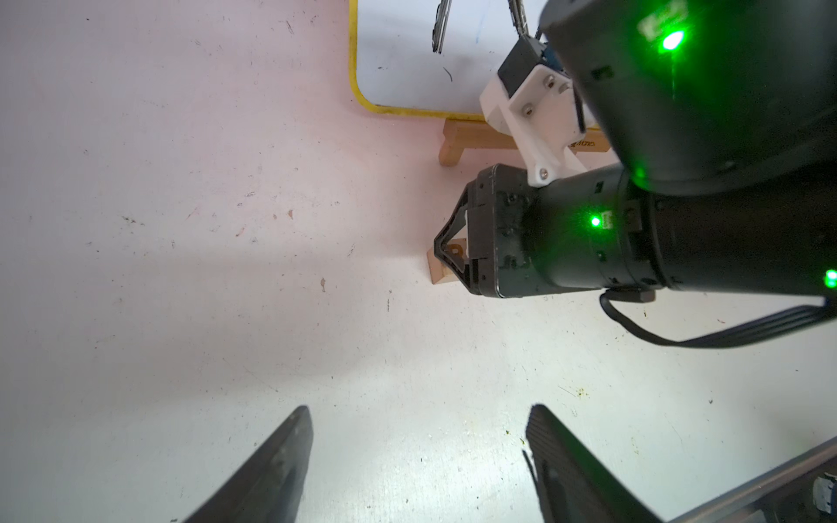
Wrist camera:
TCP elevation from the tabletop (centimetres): 14.3
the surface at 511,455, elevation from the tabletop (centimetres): 0.0
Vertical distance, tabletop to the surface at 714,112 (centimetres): 21.1
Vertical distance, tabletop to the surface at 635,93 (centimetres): 20.2
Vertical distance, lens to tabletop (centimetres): 24.5
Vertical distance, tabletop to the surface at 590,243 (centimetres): 14.2
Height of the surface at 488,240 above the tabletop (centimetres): 11.4
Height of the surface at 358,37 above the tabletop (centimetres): 9.3
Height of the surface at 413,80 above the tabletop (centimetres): 7.3
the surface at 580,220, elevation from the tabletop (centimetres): 14.2
